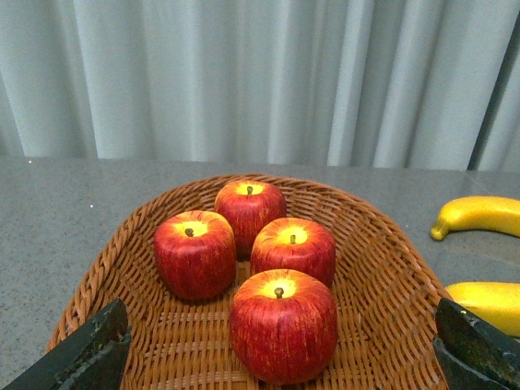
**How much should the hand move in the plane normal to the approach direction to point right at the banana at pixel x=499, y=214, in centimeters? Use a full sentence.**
Aligning the claw with the banana at pixel x=499, y=214 in the gripper frame takes 29.6 centimeters right and 13.3 centimeters down.

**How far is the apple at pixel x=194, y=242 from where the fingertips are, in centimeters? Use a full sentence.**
The straight-line distance between the gripper tips and the apple at pixel x=194, y=242 is 18.4 centimeters.

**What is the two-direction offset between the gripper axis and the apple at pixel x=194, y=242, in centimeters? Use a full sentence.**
Aligning the claw with the apple at pixel x=194, y=242 in the gripper frame takes 4.5 centimeters left and 8.1 centimeters down.

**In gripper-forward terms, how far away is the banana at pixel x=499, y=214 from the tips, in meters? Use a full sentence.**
The approach-axis offset between the TCP and the banana at pixel x=499, y=214 is 0.302 meters.

